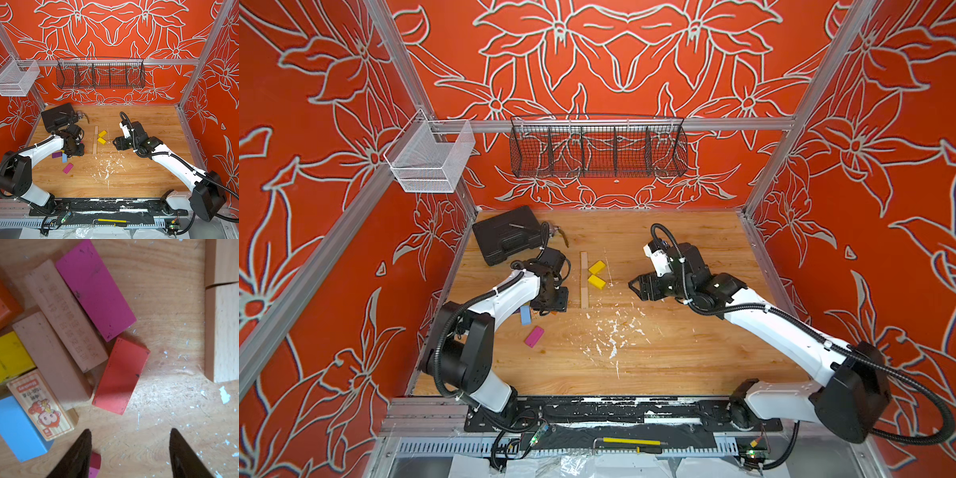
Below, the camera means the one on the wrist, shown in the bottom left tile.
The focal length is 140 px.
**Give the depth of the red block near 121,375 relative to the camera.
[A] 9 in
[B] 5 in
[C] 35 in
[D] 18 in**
B

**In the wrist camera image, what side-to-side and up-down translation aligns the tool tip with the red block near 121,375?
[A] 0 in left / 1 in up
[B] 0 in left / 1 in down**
A

